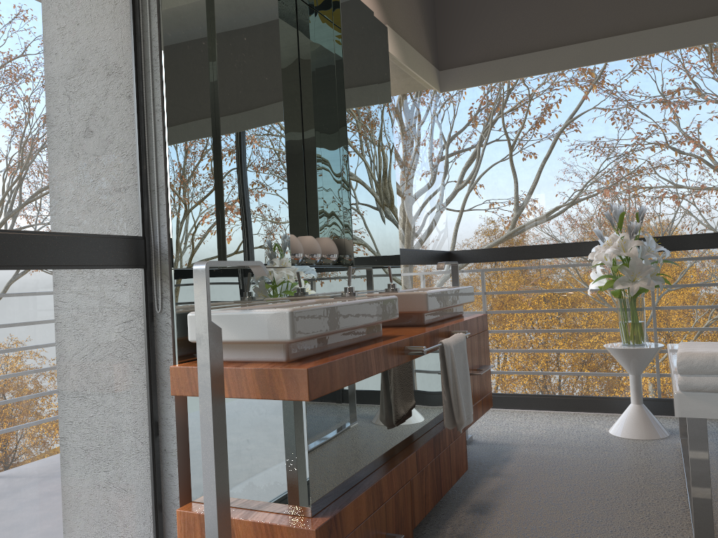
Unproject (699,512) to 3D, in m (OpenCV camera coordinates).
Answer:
(1.09, 0.80, 1.99)

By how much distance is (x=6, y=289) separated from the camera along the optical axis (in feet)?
62.2

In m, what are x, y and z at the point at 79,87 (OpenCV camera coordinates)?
(-2.53, -1.59, 5.64)

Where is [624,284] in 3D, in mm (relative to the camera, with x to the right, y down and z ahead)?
(1388, 115, 3251)

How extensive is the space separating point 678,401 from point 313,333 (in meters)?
1.22

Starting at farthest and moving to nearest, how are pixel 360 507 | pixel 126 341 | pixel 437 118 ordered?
1. pixel 437 118
2. pixel 126 341
3. pixel 360 507

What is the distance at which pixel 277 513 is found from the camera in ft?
5.47

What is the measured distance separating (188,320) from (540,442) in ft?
7.45

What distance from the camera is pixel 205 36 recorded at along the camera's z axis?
201cm

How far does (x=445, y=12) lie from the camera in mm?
4306

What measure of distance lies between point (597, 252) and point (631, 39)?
4.60 feet

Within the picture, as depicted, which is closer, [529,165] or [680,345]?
[680,345]

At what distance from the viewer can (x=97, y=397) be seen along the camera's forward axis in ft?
17.6

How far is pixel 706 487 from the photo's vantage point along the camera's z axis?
1.98 metres

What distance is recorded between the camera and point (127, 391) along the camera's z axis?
208 inches

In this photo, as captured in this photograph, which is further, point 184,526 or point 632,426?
point 632,426

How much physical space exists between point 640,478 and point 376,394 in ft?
4.62

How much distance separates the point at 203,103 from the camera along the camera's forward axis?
198cm

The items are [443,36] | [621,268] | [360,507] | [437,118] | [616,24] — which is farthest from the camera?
[437,118]

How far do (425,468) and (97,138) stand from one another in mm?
4685

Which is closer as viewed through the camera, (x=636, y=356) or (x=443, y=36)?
(x=636, y=356)

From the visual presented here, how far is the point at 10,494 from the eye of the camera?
548 centimetres

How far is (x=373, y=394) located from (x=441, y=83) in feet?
9.46
